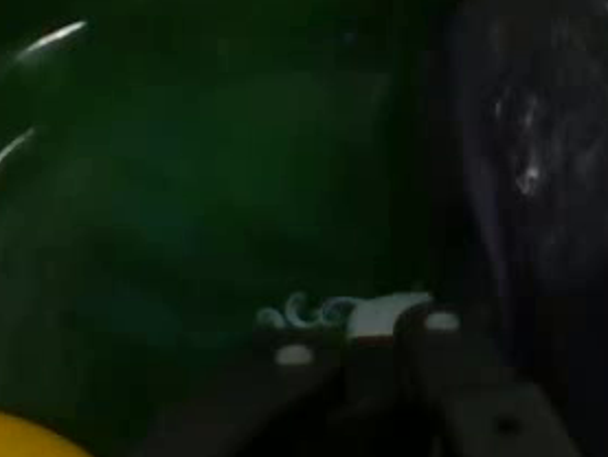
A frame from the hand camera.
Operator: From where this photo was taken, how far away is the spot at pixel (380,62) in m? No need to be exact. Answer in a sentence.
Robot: Relative to the camera, the spot at pixel (380,62) sits at a depth of 0.24 m.
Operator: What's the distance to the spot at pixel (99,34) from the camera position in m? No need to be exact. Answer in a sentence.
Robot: In this image, the depth of the spot at pixel (99,34) is roughly 0.24 m.
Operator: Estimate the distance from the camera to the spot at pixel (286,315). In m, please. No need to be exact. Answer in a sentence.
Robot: The depth at the spot at pixel (286,315) is 0.24 m.
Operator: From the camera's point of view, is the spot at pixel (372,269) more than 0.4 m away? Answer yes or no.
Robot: No.
